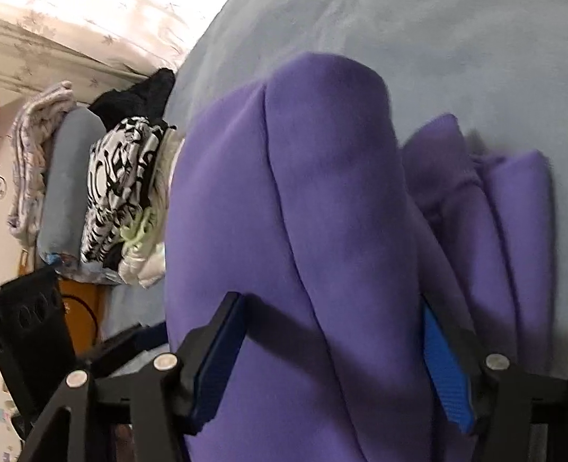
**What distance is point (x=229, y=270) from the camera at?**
It's 131 mm away.

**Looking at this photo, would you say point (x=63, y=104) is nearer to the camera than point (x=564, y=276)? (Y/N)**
N

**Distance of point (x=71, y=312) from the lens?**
About 1252 mm.

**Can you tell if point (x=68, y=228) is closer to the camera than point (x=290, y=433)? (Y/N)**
N

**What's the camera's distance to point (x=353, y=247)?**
Approximately 101 mm.

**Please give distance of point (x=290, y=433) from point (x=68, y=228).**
Best guess: 1110 mm.

